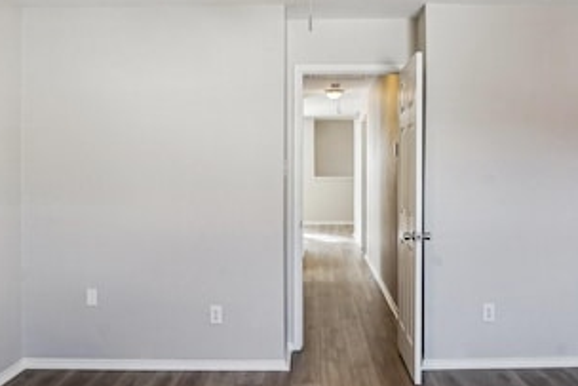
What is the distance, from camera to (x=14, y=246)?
3.07 metres

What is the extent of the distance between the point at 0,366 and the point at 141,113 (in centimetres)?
180

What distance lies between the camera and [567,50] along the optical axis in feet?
9.49

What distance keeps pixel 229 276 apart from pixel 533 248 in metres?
2.04

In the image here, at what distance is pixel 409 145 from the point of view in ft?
9.71

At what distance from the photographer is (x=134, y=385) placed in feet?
9.58

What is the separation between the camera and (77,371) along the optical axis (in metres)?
3.12

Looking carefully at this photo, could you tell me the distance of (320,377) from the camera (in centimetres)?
296

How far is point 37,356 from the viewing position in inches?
125

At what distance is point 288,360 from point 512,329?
1511 millimetres

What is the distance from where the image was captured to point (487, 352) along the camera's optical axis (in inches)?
119

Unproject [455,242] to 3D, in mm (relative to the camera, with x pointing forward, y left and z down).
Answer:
(2995, -1118, 320)

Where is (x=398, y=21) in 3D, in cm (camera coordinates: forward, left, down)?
(318, -80, -124)

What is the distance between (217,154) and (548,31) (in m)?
2.36

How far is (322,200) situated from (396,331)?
6.00m

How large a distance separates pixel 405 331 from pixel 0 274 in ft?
8.62

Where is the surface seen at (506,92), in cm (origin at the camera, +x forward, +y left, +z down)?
(294, -146, -68)

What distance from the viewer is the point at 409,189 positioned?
9.68ft
